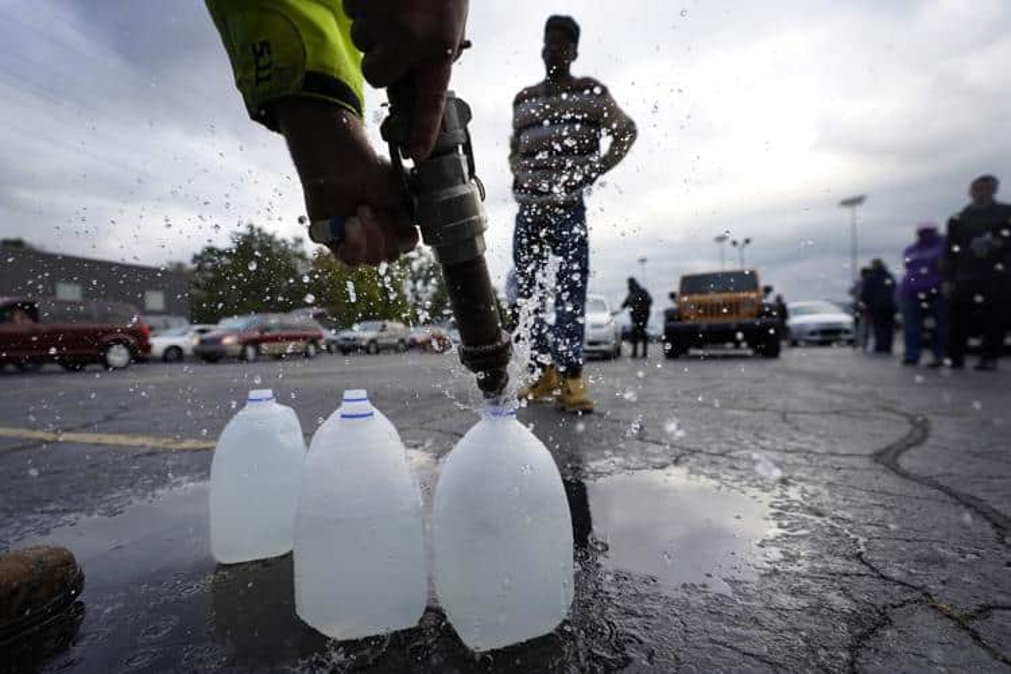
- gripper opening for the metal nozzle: 7 cm
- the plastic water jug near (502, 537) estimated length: 25 cm
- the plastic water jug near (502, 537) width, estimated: 14 cm
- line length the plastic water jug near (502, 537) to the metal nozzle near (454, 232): 33 cm
